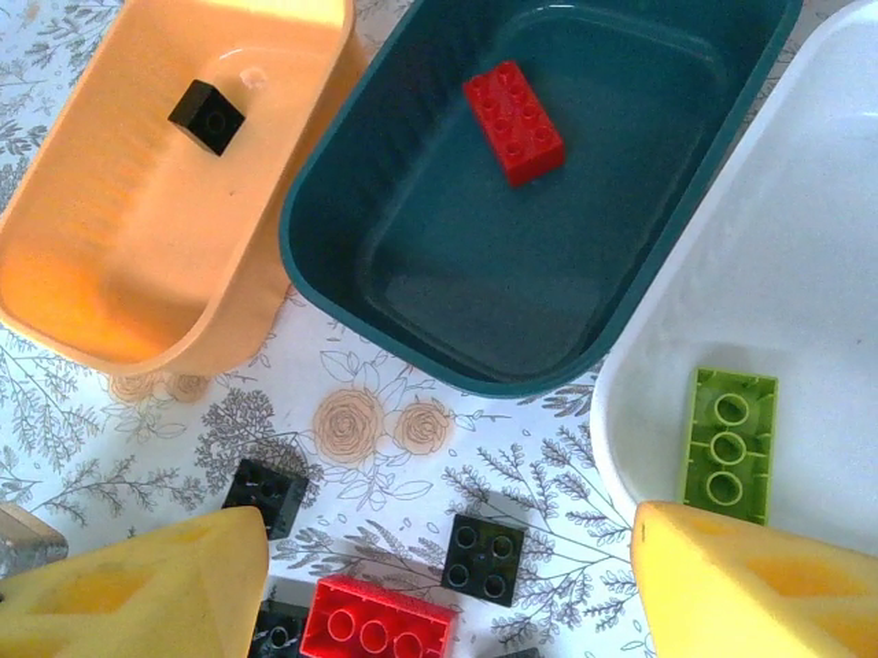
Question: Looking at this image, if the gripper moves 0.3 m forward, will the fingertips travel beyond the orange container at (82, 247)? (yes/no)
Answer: yes

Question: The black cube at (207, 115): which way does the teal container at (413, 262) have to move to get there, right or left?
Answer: left

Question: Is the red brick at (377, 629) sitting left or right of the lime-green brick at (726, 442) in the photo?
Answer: left

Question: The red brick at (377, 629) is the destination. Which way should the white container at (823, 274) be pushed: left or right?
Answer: left

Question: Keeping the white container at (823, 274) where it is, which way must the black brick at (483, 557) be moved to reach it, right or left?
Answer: right

